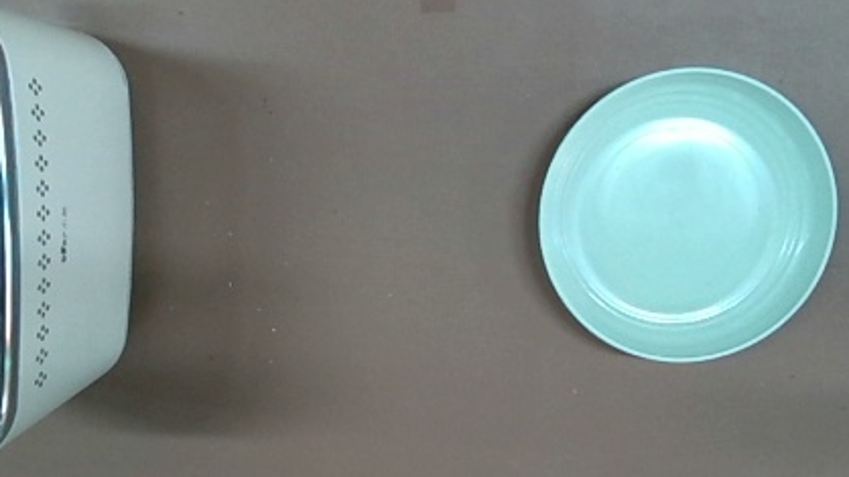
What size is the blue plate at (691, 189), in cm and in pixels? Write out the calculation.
Actual size ≈ 19.8 cm
Edge pixels: (541, 215), (835, 215)
Size in pixels = 835 − 541 = 294 px
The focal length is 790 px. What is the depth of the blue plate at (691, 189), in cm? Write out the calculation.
Depth = focal length × actual size ÷ size in pixels = 790 × 19.8 ÷ 294 = 53.2 cm
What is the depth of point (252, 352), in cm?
57.5
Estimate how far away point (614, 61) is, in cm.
53.6
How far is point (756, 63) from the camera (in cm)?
53.3
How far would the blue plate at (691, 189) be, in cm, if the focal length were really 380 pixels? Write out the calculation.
Depth = focal length × actual size ÷ size in pixels = 380 × 19.8 ÷ 294 = 25.6 cm
